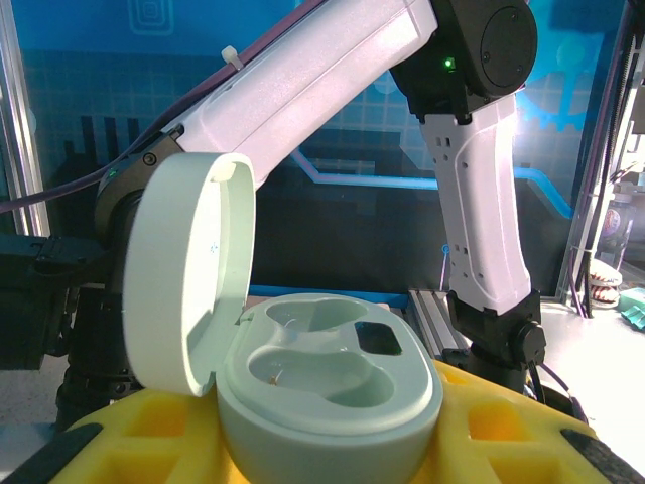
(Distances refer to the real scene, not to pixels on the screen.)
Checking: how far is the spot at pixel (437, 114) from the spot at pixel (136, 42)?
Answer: Around 0.586 m.
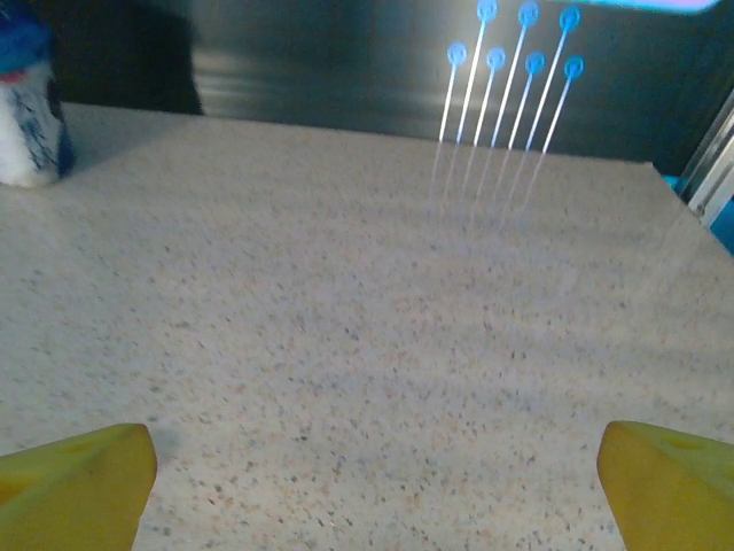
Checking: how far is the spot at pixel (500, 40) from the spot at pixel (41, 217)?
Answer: Around 0.411 m.
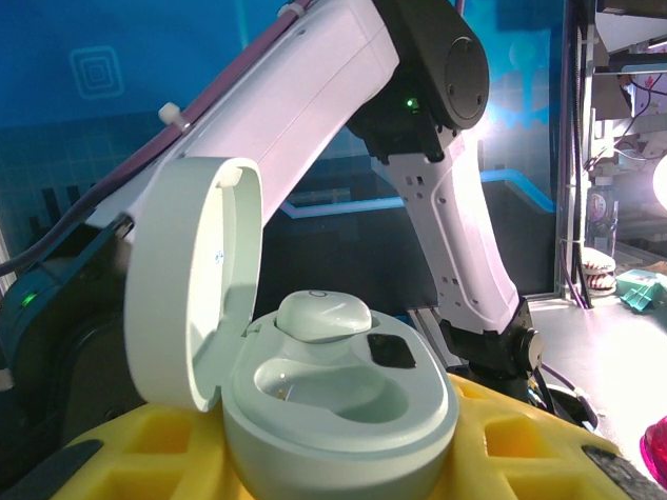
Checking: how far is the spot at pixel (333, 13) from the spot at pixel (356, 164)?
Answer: Around 0.491 m.
